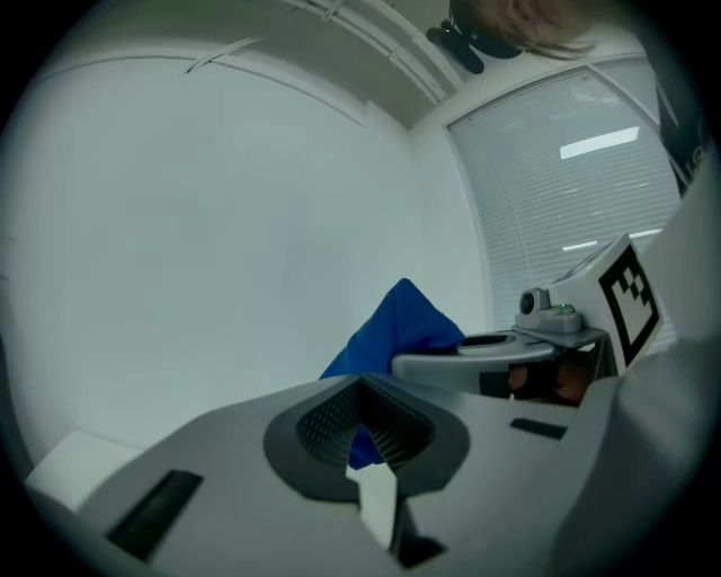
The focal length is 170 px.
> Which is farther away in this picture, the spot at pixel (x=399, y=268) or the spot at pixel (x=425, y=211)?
spot at pixel (x=425, y=211)
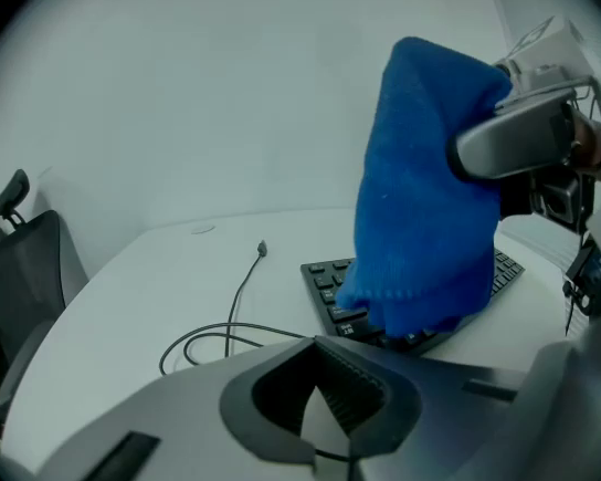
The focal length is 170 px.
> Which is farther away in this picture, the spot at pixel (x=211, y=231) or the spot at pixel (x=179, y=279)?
spot at pixel (x=211, y=231)
